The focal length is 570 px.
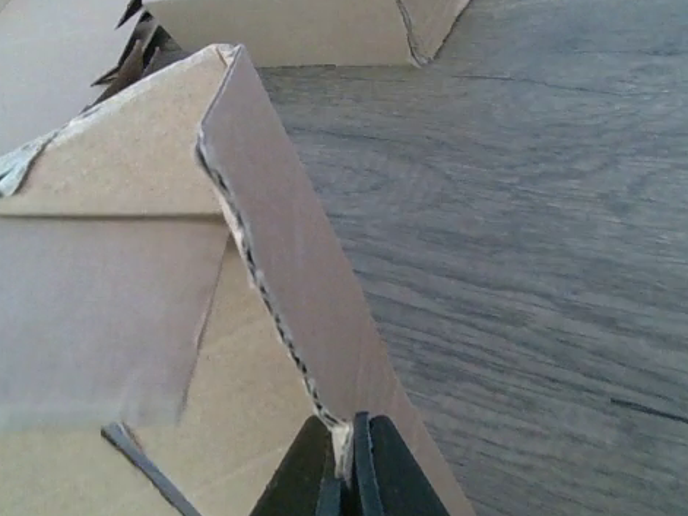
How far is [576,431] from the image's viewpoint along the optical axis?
19.5 centimetres

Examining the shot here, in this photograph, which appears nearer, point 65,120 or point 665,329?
point 665,329

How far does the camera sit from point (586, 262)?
0.220 meters

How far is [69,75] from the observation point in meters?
0.481

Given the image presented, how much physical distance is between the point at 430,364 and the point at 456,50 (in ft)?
0.569

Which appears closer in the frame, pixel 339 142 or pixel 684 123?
pixel 684 123

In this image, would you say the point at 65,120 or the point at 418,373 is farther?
the point at 65,120

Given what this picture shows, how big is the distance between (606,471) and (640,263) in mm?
76

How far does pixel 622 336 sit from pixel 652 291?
0.020 metres

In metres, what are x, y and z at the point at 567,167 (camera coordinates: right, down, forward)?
(0.095, -0.039, 0.243)

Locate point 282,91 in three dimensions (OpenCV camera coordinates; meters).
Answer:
(-0.038, -0.104, 0.352)

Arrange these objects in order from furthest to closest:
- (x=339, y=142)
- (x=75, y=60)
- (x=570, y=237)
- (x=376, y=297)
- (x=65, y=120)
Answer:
(x=75, y=60), (x=65, y=120), (x=339, y=142), (x=376, y=297), (x=570, y=237)

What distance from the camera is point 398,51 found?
0.306 meters

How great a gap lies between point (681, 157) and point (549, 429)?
0.391ft

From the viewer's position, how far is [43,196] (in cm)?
11.2

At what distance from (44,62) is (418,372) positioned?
1.563 feet

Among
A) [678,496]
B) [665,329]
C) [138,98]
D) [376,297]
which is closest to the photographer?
[138,98]

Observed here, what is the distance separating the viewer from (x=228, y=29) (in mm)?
350

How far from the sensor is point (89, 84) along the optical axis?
0.455 m

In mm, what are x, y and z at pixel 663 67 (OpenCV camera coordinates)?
(139, -83, 245)

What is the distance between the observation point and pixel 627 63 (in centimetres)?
25.4

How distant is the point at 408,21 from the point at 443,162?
3.02 inches

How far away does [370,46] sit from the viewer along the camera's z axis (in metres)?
0.311
